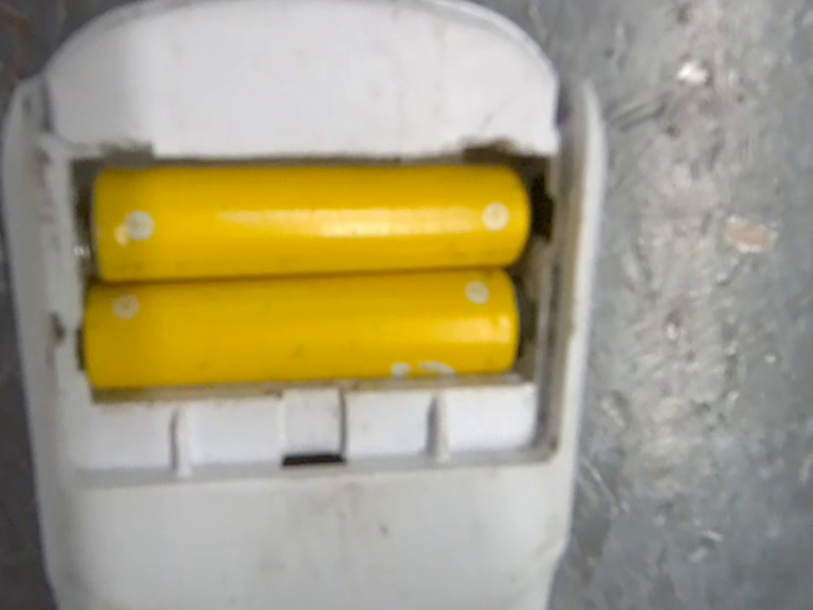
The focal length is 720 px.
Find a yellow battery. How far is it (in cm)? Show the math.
Location: (177, 220)
Edge pixels: (90, 224), (529, 213)
Size in the image = √((529 - 90)² + (224 - 213)²) = 439 px
Actual size ≈ 4.3 cm
Depth = focal length × actual size / size in the image = 720 × 4.3 / 439 = 7.1 cm
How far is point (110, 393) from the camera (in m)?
0.074
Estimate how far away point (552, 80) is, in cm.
7.0
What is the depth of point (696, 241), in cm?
8.5
